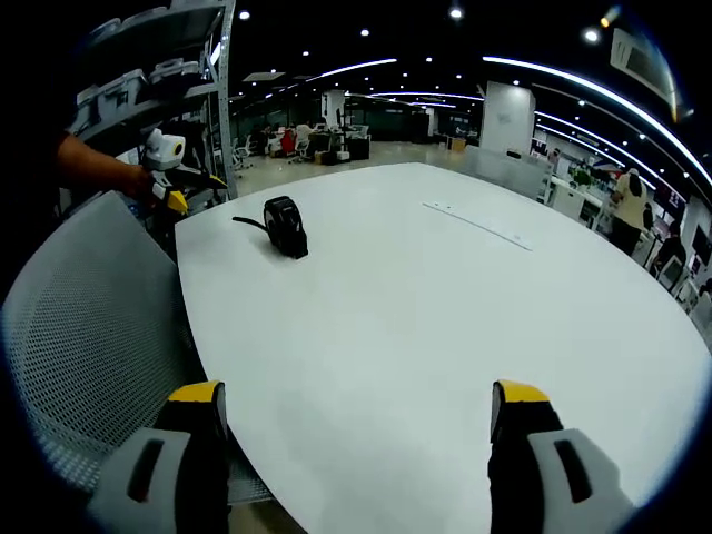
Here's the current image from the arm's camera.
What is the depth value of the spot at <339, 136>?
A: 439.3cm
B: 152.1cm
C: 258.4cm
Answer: A
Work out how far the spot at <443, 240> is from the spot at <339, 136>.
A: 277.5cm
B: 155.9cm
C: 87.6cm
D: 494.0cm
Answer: D
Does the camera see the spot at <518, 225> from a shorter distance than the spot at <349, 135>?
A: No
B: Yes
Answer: B
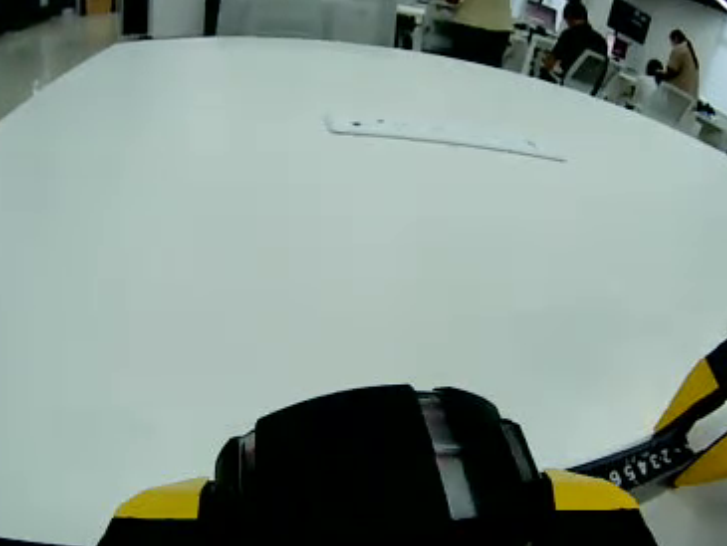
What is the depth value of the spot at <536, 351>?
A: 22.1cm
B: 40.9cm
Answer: A
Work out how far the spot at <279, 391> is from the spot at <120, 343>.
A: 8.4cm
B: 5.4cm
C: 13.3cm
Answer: A
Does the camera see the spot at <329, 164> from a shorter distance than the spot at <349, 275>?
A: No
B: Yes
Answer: A
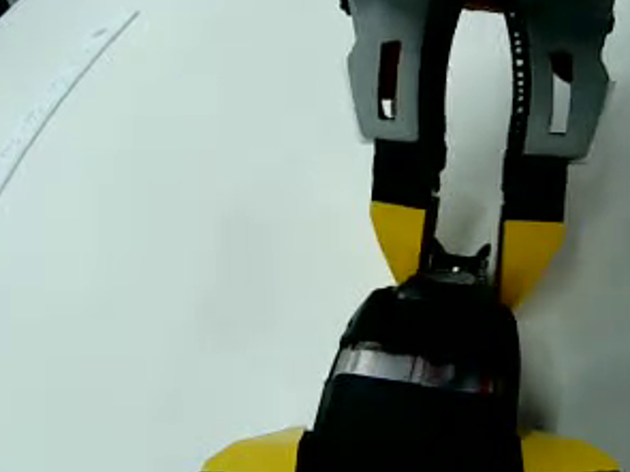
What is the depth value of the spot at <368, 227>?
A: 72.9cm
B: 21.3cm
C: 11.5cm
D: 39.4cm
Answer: B
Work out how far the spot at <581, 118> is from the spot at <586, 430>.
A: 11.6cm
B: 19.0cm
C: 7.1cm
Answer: A
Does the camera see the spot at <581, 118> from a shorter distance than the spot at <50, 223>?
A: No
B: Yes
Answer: B
